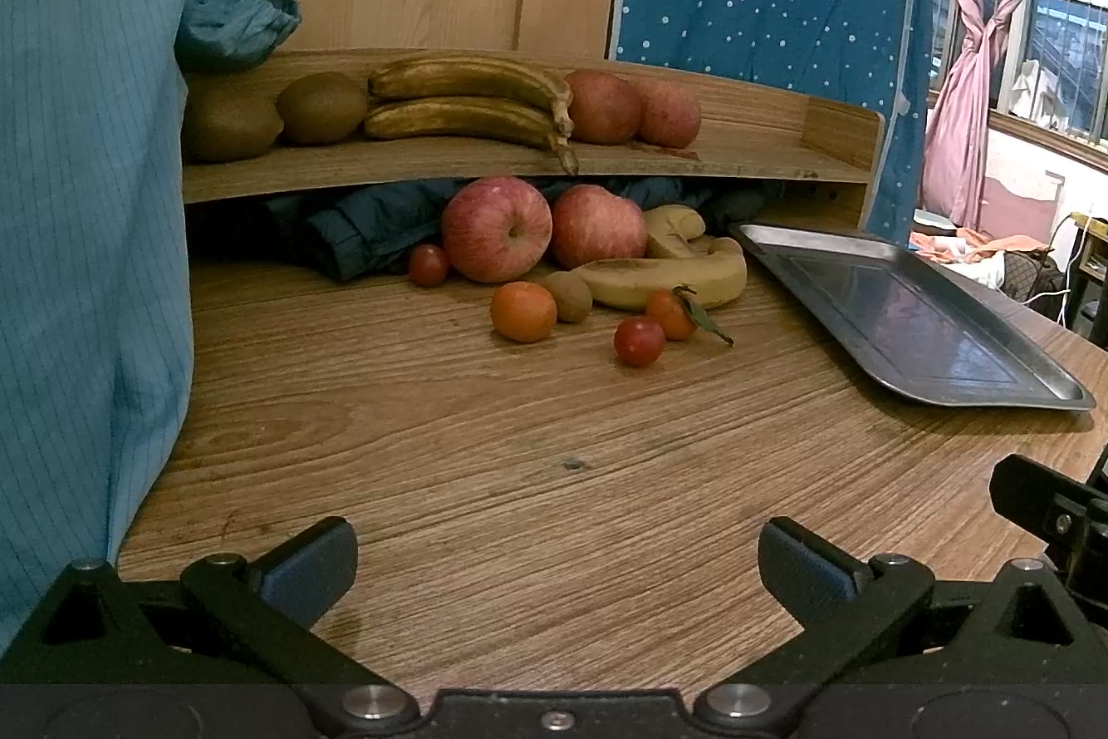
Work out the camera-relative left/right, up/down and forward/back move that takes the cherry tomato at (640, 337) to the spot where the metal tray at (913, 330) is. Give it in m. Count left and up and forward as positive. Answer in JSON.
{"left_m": -0.214, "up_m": 0.014, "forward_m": 0.098}
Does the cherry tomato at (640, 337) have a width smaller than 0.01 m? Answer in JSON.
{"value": false}
